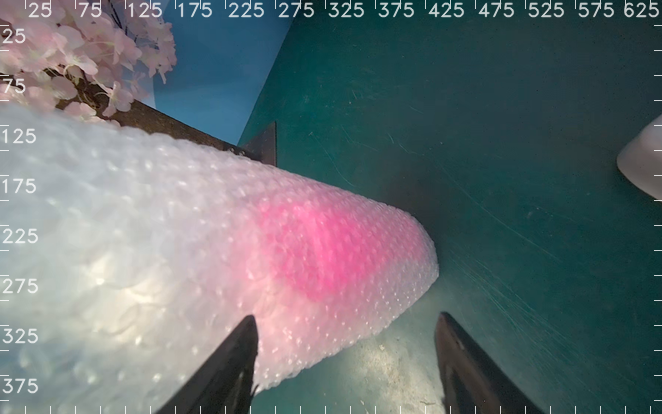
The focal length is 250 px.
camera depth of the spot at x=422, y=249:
22.0 centimetres.
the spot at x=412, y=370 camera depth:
25.2 centimetres.
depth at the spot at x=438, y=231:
26.4 centimetres.
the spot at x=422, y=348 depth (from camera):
25.0 centimetres.
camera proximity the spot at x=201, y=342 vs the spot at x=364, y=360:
The spot at x=201, y=342.
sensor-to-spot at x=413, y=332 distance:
25.8 centimetres.
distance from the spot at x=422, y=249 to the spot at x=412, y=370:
12.0 centimetres.
